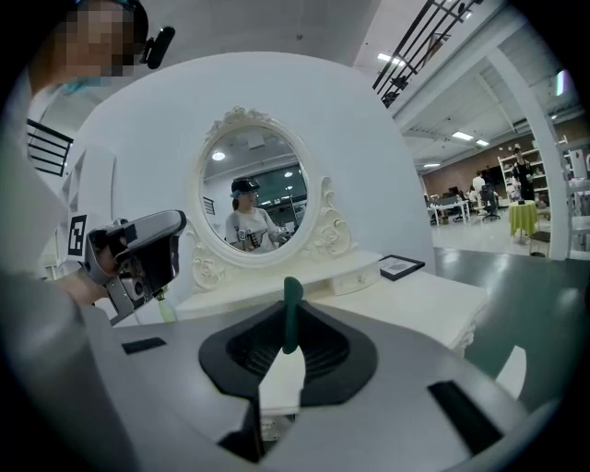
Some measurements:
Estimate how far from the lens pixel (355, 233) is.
approx. 55.0 cm
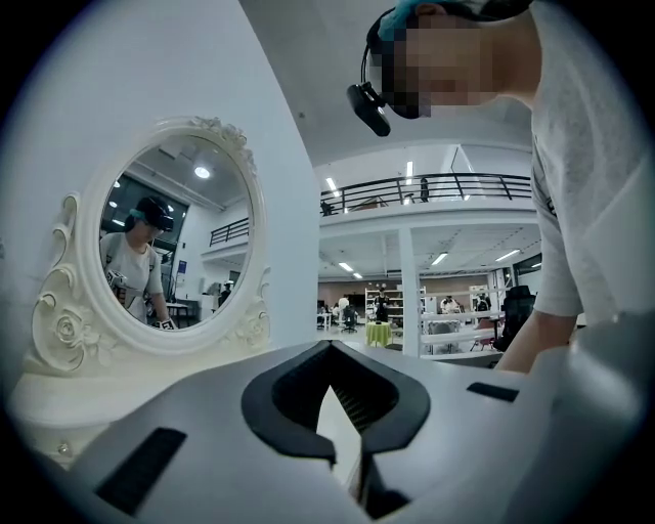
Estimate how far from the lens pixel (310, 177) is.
approx. 118.2 cm
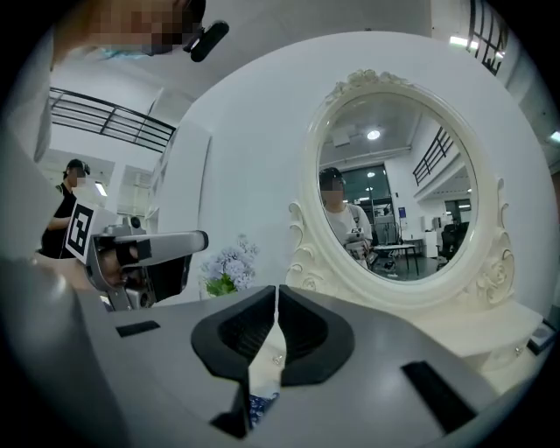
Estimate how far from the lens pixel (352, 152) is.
approx. 34.0 cm
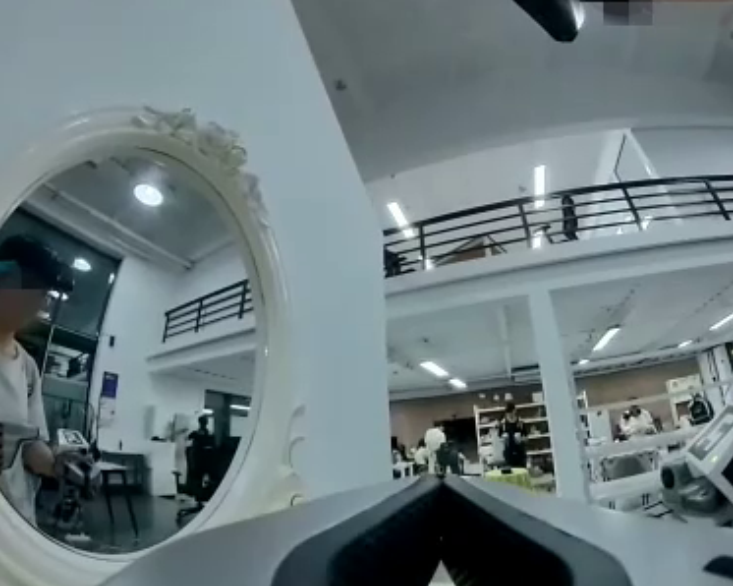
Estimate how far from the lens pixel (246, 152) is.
approx. 54.7 cm
